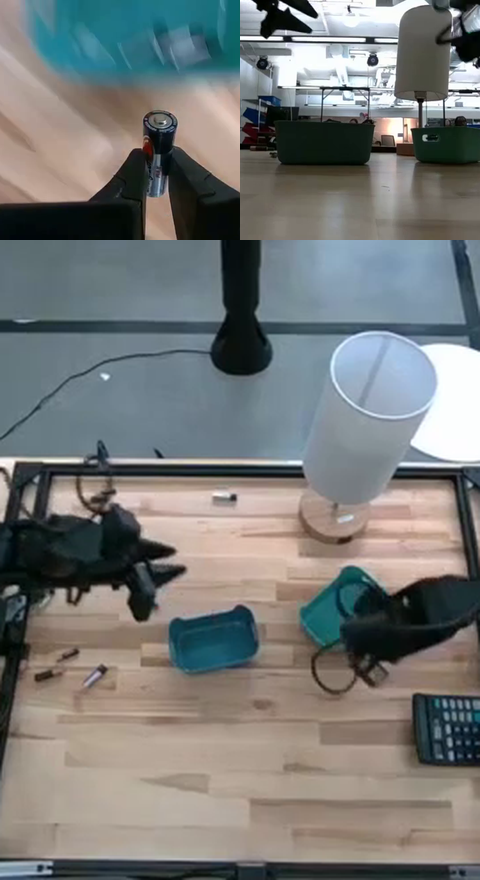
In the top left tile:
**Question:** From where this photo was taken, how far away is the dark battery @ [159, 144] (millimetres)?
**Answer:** about 89 millimetres

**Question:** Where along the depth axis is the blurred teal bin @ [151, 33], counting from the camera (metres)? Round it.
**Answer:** about 0.18 metres

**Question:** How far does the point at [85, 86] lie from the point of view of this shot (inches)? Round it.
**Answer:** about 8 inches

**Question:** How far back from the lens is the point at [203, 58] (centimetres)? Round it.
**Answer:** about 19 centimetres

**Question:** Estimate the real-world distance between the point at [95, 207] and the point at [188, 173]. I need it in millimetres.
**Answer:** about 48 millimetres

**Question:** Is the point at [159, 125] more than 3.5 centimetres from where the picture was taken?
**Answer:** yes

